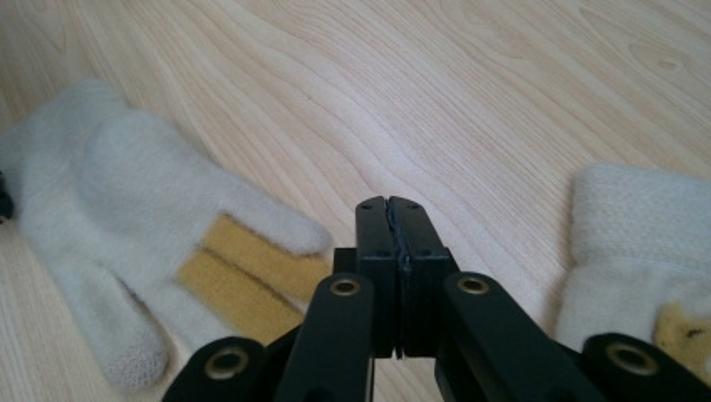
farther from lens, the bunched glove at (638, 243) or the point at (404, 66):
point at (404, 66)
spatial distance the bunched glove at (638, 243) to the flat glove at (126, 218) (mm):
235
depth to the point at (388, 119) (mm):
207
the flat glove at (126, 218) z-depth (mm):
177
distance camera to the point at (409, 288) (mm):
79
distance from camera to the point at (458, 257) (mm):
175
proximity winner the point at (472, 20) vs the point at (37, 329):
point at (37, 329)
